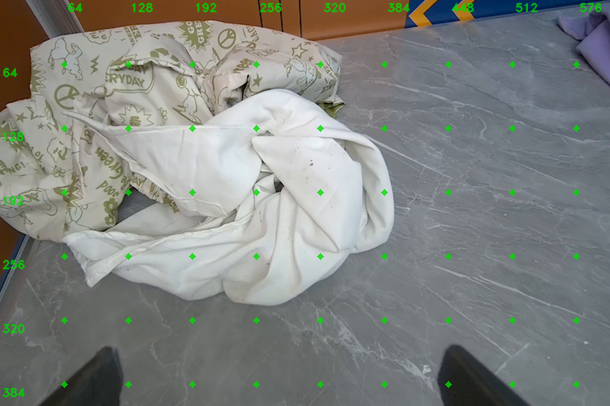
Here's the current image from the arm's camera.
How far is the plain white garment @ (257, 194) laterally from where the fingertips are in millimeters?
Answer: 24 mm left.
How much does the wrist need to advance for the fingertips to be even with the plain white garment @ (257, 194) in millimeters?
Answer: Estimated 207 mm.
